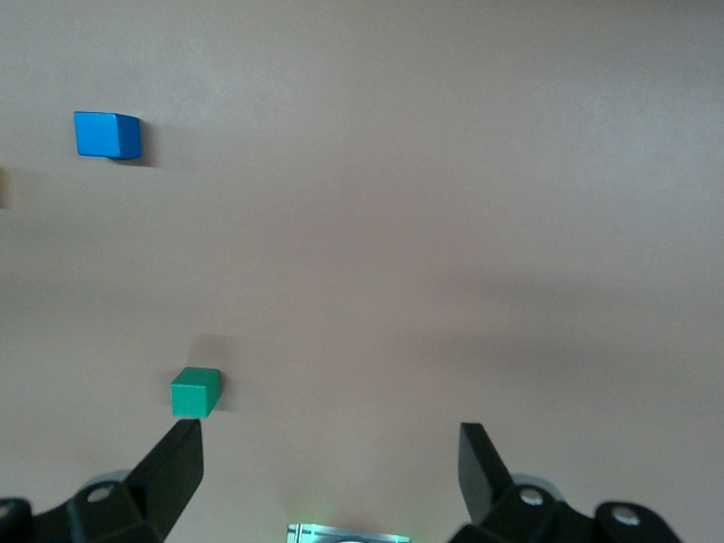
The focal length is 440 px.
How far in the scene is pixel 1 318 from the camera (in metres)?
0.61

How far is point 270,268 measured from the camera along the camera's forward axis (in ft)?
1.93

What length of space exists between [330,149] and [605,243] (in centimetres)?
38.1

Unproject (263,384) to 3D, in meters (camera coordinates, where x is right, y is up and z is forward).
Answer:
(-0.148, -0.161, 0.634)

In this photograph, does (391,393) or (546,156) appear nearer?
(546,156)

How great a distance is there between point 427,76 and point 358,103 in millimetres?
89

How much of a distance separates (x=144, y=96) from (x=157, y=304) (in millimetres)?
271

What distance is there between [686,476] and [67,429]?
94.7cm

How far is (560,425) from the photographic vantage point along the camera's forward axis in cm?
64.7

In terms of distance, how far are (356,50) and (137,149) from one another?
0.30 metres

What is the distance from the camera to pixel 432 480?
2.211 ft

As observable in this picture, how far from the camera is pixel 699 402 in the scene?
2.077 ft

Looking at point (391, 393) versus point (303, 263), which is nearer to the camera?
point (303, 263)

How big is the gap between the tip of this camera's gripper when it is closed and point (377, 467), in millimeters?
559

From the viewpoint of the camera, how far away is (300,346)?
61.8 centimetres

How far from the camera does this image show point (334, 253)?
1.915 ft

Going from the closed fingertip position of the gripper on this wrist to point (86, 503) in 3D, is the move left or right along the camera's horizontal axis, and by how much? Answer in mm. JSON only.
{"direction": "left", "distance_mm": 55}

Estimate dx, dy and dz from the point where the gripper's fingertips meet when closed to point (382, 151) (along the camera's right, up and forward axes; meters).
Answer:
(0.033, 0.213, 0.385)

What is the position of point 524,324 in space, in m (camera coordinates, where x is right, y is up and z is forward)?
(0.221, -0.071, 0.606)

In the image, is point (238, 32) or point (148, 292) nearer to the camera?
point (238, 32)

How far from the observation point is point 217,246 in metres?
0.58

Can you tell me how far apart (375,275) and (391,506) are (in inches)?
14.92

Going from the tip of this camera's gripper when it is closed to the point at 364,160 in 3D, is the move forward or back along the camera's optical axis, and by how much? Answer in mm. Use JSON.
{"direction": "forward", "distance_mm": 388}

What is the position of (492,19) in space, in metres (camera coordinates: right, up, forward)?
(0.150, 0.298, 0.510)

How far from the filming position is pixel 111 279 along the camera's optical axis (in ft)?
1.96

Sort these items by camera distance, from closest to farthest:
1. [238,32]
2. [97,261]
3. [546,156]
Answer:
[238,32]
[546,156]
[97,261]

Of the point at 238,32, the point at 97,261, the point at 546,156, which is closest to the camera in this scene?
the point at 238,32
